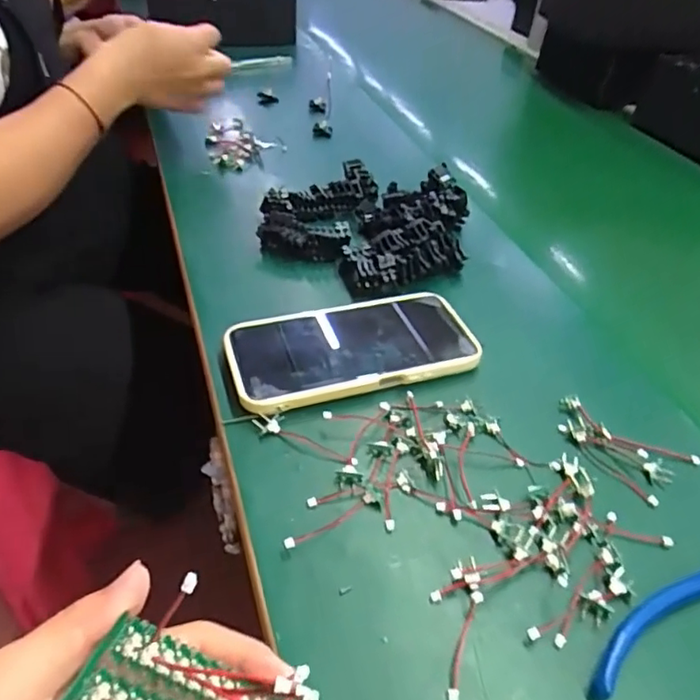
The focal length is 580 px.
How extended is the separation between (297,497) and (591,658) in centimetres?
16.4

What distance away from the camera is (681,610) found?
0.965 feet

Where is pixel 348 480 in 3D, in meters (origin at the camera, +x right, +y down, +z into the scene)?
(-0.001, 0.074, 0.332)

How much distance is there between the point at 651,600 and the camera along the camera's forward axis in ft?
0.944

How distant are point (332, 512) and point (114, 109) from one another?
0.505 meters

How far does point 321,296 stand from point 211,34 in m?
0.323

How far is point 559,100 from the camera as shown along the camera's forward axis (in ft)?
3.236

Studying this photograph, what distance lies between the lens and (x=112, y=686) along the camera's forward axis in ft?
0.682

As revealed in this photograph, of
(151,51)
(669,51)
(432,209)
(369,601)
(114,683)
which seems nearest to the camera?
(114,683)

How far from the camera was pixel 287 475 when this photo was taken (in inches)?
13.37

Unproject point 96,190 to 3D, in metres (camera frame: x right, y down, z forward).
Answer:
(-0.247, -0.155, 0.569)

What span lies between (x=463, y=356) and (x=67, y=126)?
1.306ft

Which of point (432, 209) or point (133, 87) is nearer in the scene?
point (432, 209)

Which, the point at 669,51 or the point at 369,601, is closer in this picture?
the point at 369,601

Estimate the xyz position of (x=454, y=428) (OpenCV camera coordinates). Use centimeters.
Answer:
(6.6, 4.9, 36.7)

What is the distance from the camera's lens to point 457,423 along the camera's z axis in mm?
370

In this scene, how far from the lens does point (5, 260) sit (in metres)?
0.537

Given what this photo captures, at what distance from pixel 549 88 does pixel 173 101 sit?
2.245ft

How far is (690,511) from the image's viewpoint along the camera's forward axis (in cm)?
33.4

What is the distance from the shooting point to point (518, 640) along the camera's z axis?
27.8 cm

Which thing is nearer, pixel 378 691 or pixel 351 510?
pixel 378 691

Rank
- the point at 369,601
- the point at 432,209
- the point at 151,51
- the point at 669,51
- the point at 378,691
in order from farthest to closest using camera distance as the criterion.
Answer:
1. the point at 669,51
2. the point at 151,51
3. the point at 432,209
4. the point at 369,601
5. the point at 378,691

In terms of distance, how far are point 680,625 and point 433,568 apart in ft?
0.404
